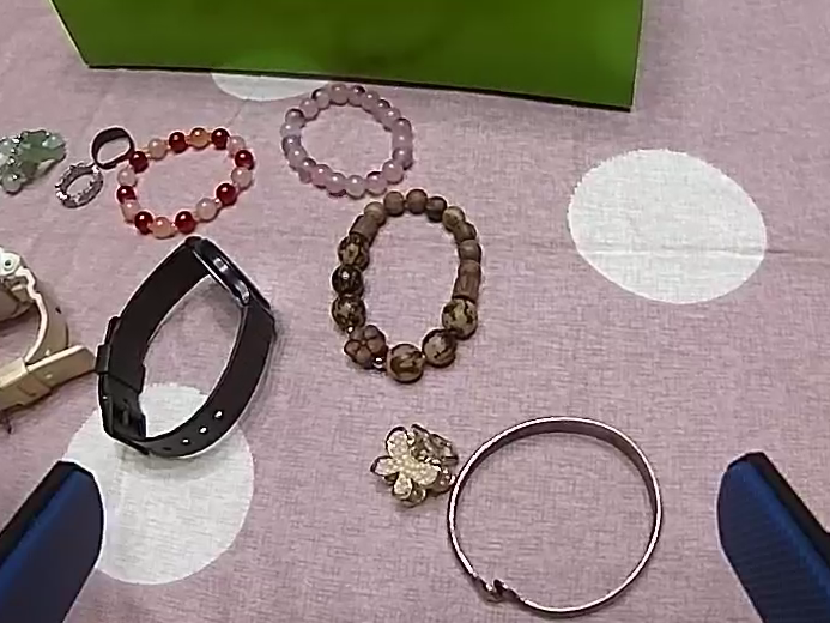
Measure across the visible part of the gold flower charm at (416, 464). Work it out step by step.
Real span ≈ 2.2 cm
Edge pixels: (399, 499), (432, 433)
Apparent span = √((432 − 399)² + (499 − 433)²) = 74 px
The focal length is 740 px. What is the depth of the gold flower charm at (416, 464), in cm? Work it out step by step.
Depth = focal length × real span / apparent span = 740 × 2.2 / 74 = 22.0 cm
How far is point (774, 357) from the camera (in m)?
0.219
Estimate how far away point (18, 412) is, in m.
0.241
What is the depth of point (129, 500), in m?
0.218
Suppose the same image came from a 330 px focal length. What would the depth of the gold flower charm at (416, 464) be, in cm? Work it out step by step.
Depth = focal length × real span / apparent span = 330 × 2.2 / 74 = 9.8 cm
